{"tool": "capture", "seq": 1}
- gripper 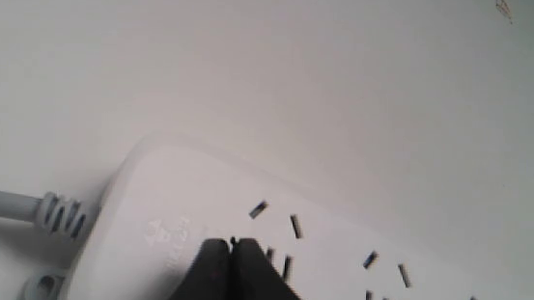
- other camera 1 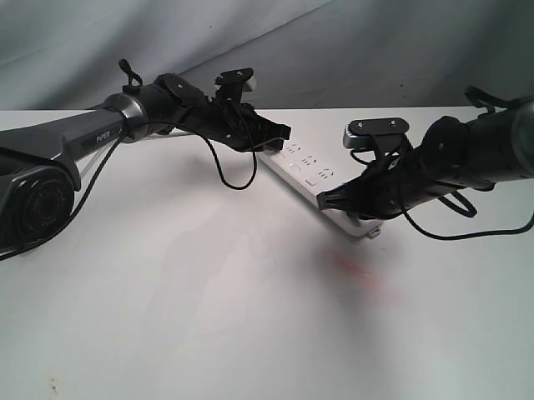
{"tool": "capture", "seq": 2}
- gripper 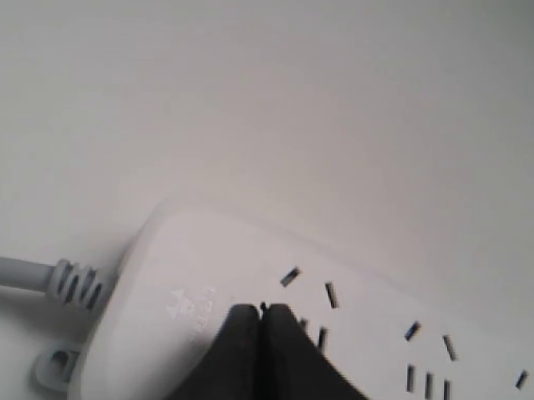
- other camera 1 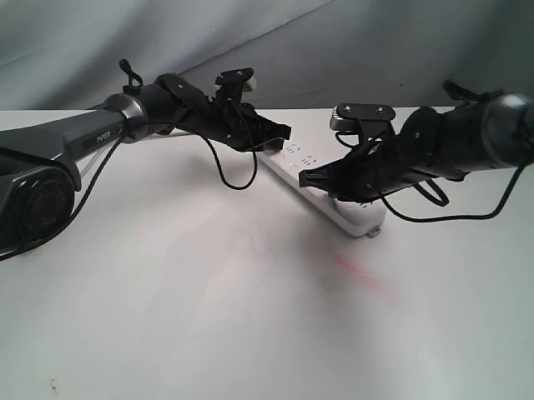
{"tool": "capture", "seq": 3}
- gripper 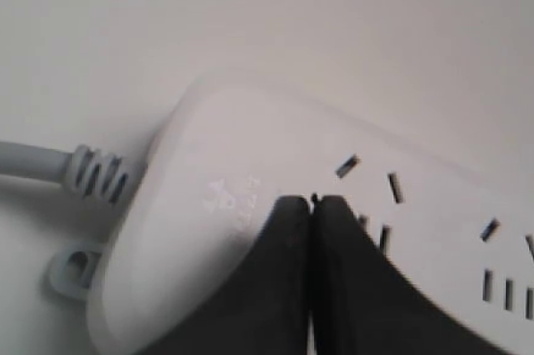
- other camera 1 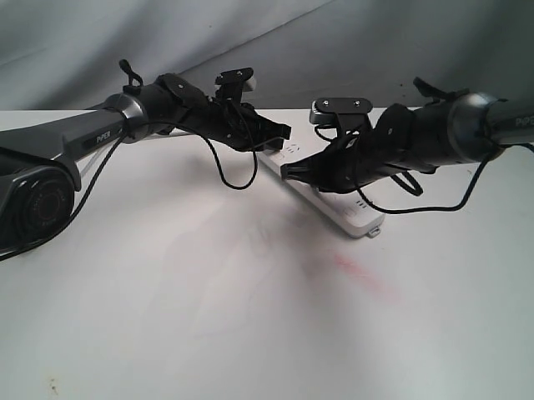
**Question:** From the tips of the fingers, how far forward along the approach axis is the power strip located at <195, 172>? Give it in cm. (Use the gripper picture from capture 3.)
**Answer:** 1.8

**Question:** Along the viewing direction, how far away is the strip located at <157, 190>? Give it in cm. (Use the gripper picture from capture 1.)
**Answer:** 14.0

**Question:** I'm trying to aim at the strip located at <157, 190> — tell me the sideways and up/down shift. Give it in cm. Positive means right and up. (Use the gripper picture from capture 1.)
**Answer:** -2.1, +1.7

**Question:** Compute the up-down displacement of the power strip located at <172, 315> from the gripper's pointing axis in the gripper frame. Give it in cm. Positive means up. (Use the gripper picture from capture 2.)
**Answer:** +0.5

